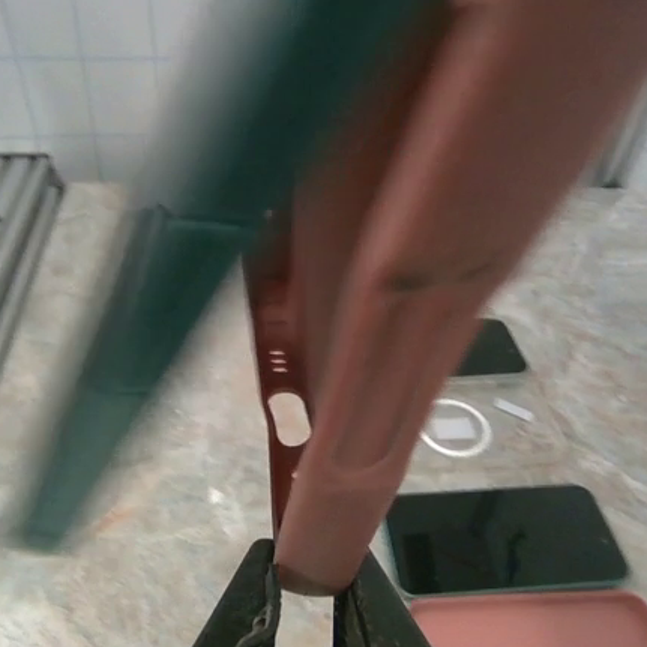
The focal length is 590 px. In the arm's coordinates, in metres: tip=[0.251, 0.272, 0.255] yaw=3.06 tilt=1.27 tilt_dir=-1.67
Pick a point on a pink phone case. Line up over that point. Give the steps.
Pink phone case: pixel (442, 249)
Where the gripper would land: (309, 569)
Error right in the image ≈ 0.005 m
Error up in the image ≈ -0.005 m, after correcting for the viewing angle (in raw pixels, the point is above the landing spot)
Image right, in the arm's axes = (cos(yaw), sin(yaw)) = (cos(3.06), sin(3.06)) = (-0.997, 0.082)
Image up, in the arm's axes = (-sin(yaw), cos(yaw)) = (-0.082, -0.997)
Move = error right × image right + error up × image up = 0.005 × (-0.997, 0.082) + (-0.005) × (-0.082, -0.997) = (-0.005, 0.005) m
New position = tip + move = (0.251, 0.272) + (-0.005, 0.005) = (0.246, 0.277) m
Length of the move = √((-0.005)² + 0.005²) = 0.007 m
Already lined up (within 0.02 m)? 0.007 < 0.02, so yes
